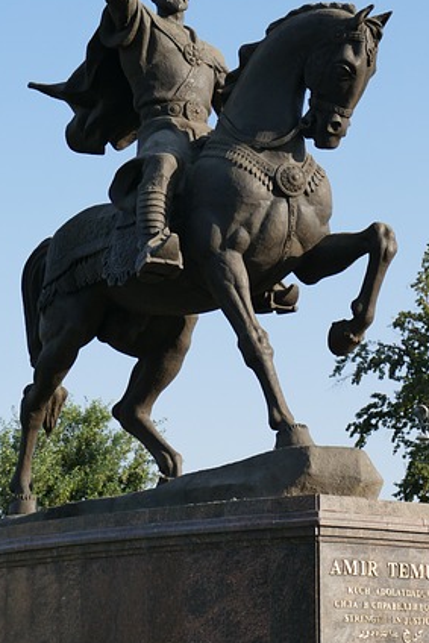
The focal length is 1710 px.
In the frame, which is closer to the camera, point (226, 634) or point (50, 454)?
point (226, 634)

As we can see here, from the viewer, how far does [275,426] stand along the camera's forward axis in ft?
45.8

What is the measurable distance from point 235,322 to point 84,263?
2413 mm

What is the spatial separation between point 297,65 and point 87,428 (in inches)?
1397

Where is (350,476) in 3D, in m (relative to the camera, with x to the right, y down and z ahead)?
(1.08, 1.23, 13.46)

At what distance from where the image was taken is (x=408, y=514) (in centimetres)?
1376

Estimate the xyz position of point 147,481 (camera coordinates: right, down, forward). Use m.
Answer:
(-1.95, 4.67, 49.94)

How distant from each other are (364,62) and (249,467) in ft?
11.5

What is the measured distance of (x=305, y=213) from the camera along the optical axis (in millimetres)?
14538

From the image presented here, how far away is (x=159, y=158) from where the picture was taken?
1472 cm

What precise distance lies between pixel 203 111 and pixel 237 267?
2210 mm

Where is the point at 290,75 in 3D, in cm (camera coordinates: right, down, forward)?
(65, -211, 1467)

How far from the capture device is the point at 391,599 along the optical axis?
44.1 ft

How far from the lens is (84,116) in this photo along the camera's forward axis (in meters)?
17.2

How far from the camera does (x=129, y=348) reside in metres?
16.9

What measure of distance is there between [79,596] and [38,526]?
3.07ft

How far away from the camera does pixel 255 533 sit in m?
13.3

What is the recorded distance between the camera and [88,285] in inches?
636

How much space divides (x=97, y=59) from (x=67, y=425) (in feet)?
110

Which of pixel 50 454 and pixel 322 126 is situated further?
pixel 50 454
